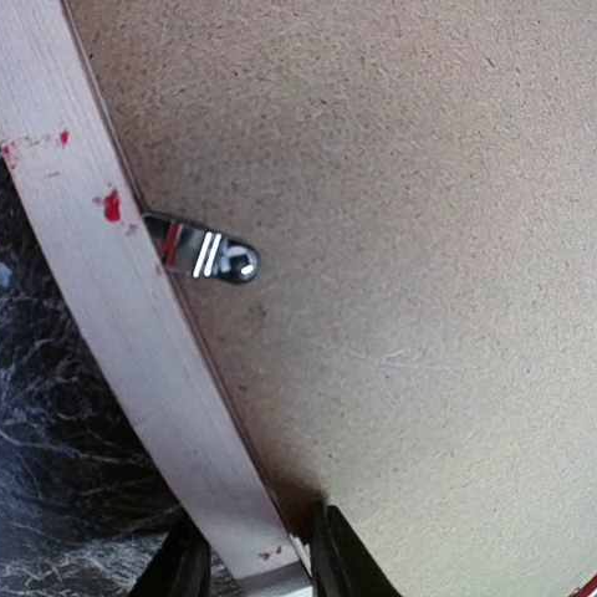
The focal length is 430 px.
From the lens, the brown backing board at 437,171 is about 0.083 m away.
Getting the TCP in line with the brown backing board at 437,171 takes 0.038 m right and 0.079 m up.
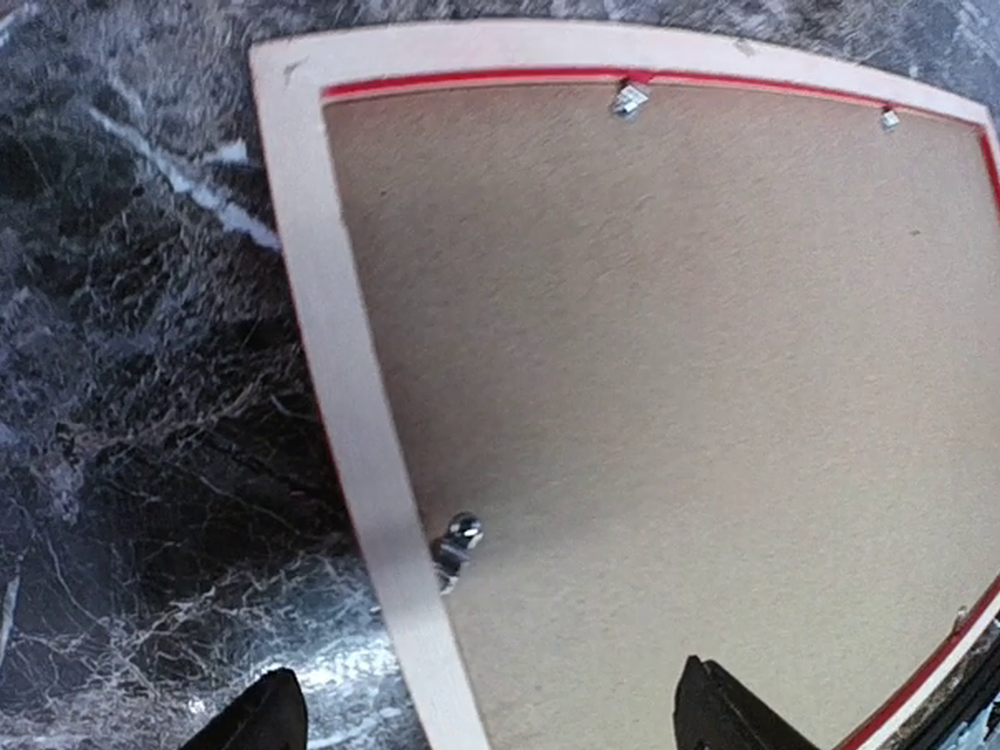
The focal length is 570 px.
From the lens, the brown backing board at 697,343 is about 0.164 m away.
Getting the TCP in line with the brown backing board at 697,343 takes 0.064 m right and 0.036 m up.
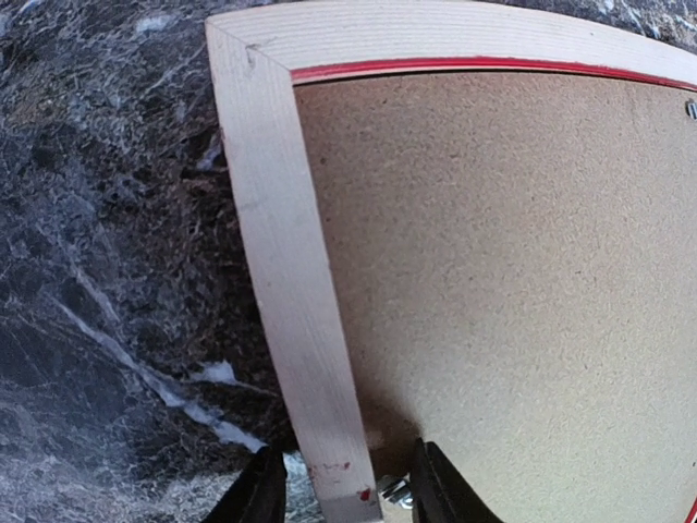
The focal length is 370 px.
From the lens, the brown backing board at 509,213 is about 0.094 m away.
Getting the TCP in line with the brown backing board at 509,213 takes 0.044 m right and 0.061 m up.
